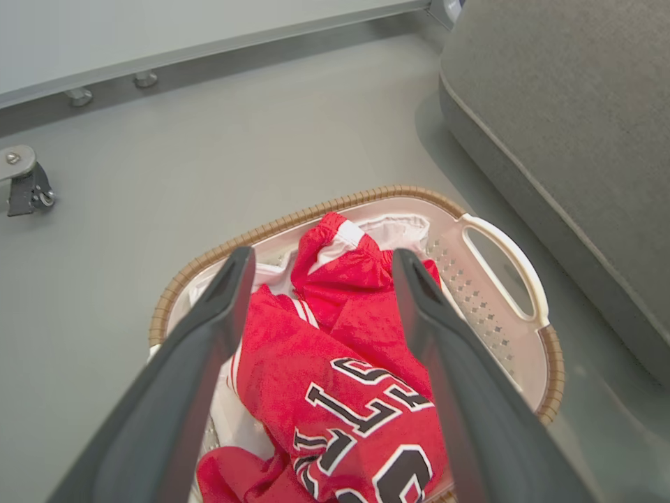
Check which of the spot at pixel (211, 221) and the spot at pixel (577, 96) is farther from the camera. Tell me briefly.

The spot at pixel (211, 221).

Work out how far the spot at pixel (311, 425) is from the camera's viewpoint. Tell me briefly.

Roughly 22.7 cm from the viewpoint.

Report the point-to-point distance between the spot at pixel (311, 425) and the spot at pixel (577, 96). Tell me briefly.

About 37.7 cm apart.

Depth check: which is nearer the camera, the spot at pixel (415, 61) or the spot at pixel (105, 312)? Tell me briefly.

The spot at pixel (105, 312) is closer to the camera.

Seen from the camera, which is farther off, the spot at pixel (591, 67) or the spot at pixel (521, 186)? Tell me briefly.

I'd go with the spot at pixel (521, 186).

